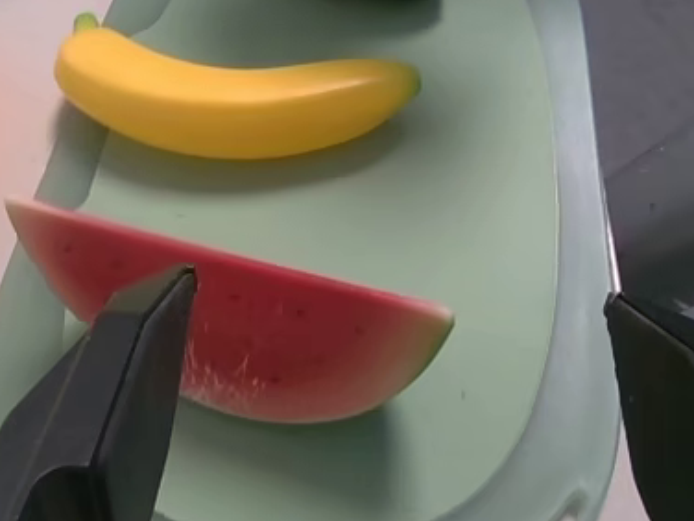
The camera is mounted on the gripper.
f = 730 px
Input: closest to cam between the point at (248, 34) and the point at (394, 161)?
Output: Closer: the point at (394, 161)
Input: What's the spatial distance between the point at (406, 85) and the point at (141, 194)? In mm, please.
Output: Approximately 105 mm.
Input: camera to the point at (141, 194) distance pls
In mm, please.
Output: 270 mm from the camera.
